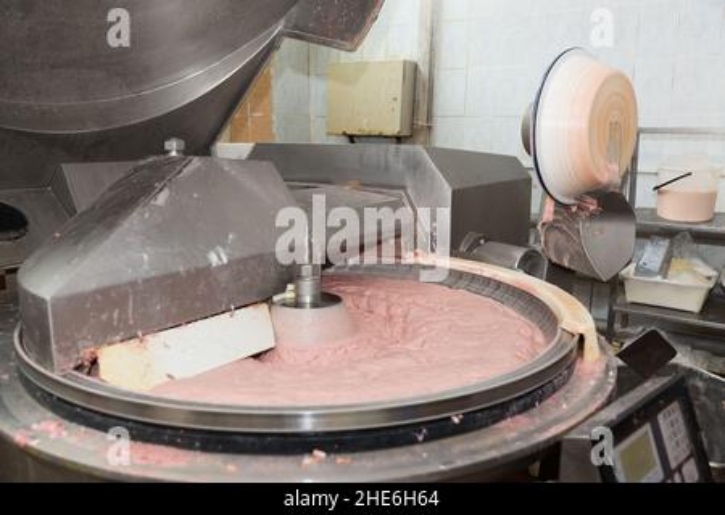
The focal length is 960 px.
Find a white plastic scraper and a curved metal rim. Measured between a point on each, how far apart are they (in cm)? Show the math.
White plastic scraper: pixel (187, 350), depth ≈ 203.7 cm
Curved metal rim: pixel (305, 417), depth ≈ 175.9 cm
Gap across the image ≈ 28.3 cm
Depth gap = 203.7 − 175.9 = 27.8 cm
Straight-line distance = √(gap across the image² + depth gap²) = √(28.3² + 27.8²) = 39.7 cm
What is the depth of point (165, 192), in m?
2.084
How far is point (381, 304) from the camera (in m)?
2.534
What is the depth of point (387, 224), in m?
2.629
